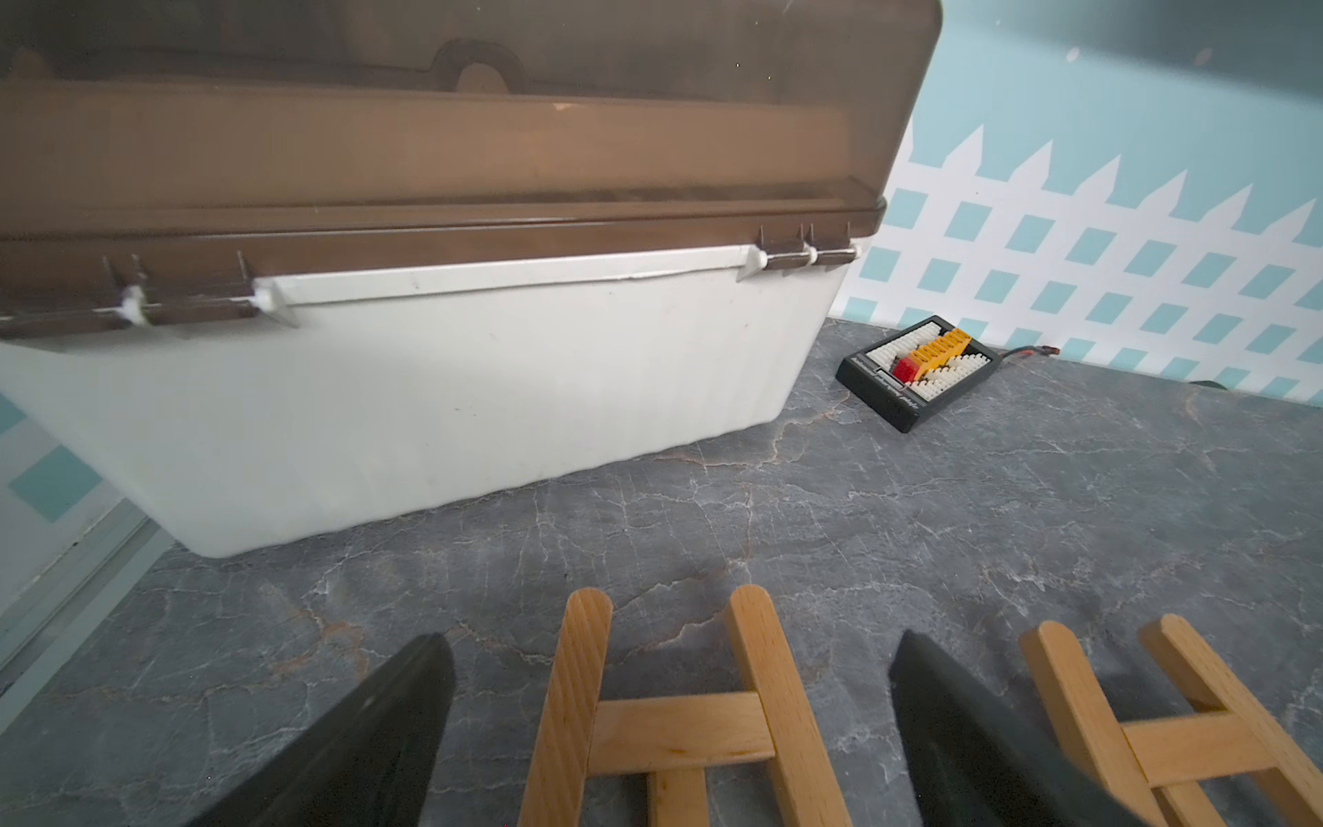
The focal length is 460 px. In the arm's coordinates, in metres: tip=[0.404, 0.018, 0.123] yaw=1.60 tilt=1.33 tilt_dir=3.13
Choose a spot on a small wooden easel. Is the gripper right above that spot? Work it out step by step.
Small wooden easel: at (659, 736)
Spot straight below the gripper: (627, 773)
Gap right in the picture ≈ 0.010 m
Gap up in the picture ≈ 0.010 m
Picture right, in the arm's axes = (cos(yaw), sin(yaw)) = (cos(1.60), sin(1.60)) = (-0.029, 1.000)
Picture up, in the arm's axes = (-sin(yaw), cos(yaw)) = (-1.000, -0.029)
Move = gap right · picture right + gap up · picture up = 0.010 · (-0.029, 1.000) + 0.010 · (-1.000, -0.029) = (-0.010, 0.010) m
New position = tip + move = (0.404, 0.018) + (-0.010, 0.010) = (0.394, 0.028) m
Distance to move = √((-0.010)² + 0.010²) = 0.014 m
Lined up (within 0.02 m)? 0.014 < 0.02, so yes
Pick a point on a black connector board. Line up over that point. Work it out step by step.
Black connector board: at (893, 397)
Spot straight below the gripper: (627, 773)
Gap right in the picture ≈ 0.176 m
Gap up in the picture ≈ 0.211 m
Picture right, in the arm's axes = (cos(yaw), sin(yaw)) = (cos(1.60), sin(1.60)) = (-0.029, 1.000)
Picture up, in the arm's axes = (-sin(yaw), cos(yaw)) = (-1.000, -0.029)
Move = gap right · picture right + gap up · picture up = 0.176 · (-0.029, 1.000) + 0.211 · (-1.000, -0.029) = (-0.216, 0.170) m
New position = tip + move = (0.404, 0.018) + (-0.216, 0.170) = (0.188, 0.188) m
Distance to move = √((-0.216)² + 0.170²) = 0.275 m
Lined up before moving (within 0.02 m)? 0.275 ≥ 0.02, so no
